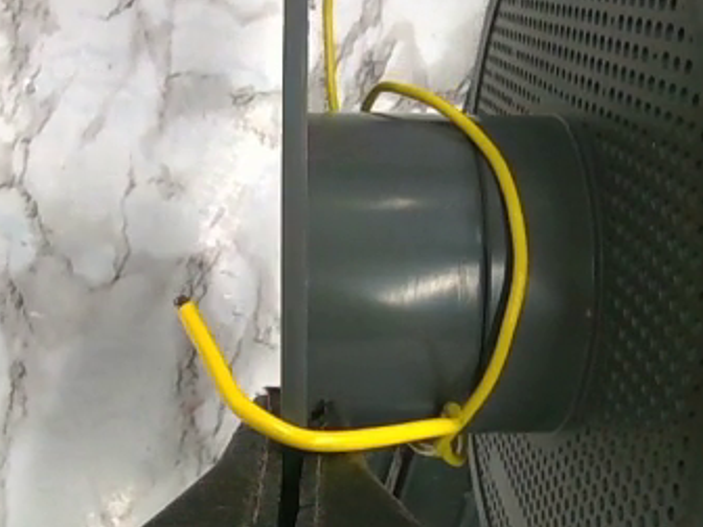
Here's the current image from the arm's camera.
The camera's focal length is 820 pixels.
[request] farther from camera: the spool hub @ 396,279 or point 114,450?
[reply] Point 114,450
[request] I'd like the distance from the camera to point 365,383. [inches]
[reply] 6.3 in
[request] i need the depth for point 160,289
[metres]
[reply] 0.385 m
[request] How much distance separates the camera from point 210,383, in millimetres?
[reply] 391 mm
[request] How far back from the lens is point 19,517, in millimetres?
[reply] 342 mm
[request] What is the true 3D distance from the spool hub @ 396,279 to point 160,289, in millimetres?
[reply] 248 mm
